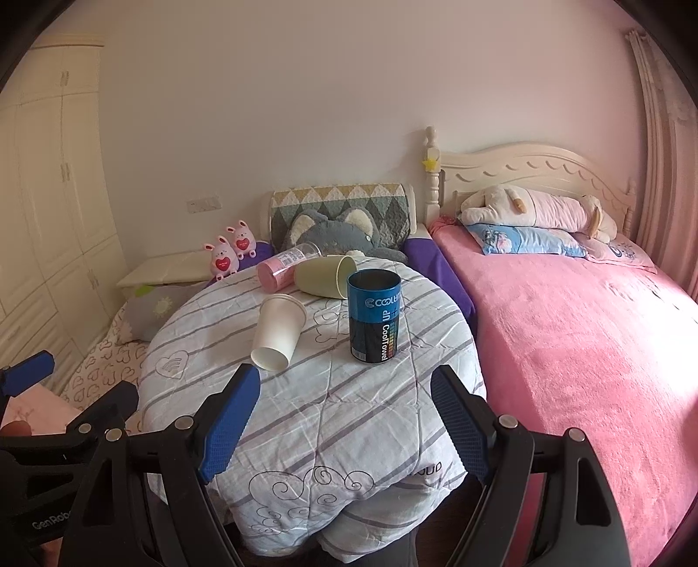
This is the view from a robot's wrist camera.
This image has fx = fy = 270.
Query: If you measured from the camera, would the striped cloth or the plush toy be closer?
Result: The striped cloth
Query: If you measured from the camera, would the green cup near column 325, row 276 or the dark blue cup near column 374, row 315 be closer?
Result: The dark blue cup
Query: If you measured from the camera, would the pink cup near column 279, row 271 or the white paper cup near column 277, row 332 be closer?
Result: The white paper cup
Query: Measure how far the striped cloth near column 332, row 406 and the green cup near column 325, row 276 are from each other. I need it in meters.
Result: Around 0.239 m
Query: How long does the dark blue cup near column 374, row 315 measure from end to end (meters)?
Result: Around 0.124 m
